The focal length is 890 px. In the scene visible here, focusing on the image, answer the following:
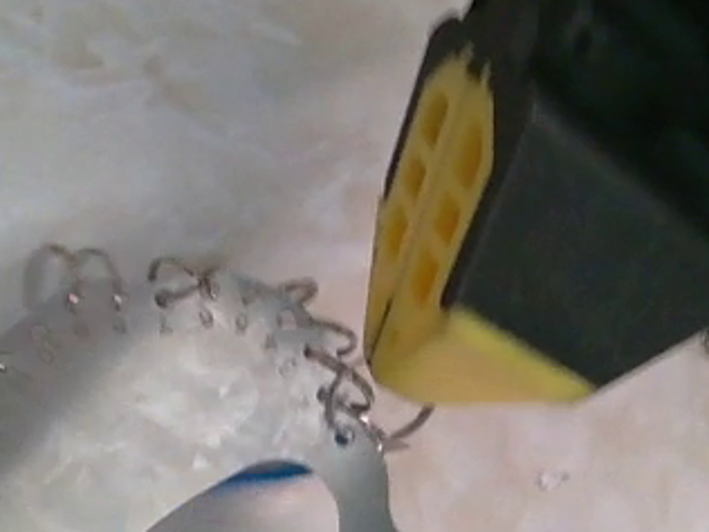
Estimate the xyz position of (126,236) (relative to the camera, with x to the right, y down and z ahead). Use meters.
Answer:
(-0.062, -0.008, 0.239)

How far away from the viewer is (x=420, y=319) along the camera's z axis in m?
0.155

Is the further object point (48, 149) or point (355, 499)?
point (48, 149)

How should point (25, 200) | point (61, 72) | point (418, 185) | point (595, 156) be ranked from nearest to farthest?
1. point (595, 156)
2. point (418, 185)
3. point (25, 200)
4. point (61, 72)

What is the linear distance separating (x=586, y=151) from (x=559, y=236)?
0.014 meters

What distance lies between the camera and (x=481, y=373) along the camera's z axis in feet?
0.510

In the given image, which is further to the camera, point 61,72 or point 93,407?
point 61,72

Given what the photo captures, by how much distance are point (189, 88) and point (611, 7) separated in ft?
0.551

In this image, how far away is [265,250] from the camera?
0.839 feet

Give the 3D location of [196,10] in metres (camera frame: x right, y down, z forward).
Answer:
(-0.050, -0.081, 0.285)

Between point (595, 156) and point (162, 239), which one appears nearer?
point (595, 156)

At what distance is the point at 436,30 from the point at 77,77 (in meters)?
0.126

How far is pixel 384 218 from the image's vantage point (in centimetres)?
17.9

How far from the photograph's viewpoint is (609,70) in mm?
132

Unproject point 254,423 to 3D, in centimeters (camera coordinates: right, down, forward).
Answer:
(-2.0, 3.2, 17.9)

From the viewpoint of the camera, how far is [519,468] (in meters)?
0.261

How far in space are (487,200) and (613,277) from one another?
2.6cm

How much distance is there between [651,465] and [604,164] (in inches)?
7.06

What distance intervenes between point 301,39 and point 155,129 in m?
0.068

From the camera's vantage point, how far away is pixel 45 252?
0.227 metres

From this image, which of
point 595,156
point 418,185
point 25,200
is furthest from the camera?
point 25,200

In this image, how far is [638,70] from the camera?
0.134 m

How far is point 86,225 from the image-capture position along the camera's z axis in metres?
0.235
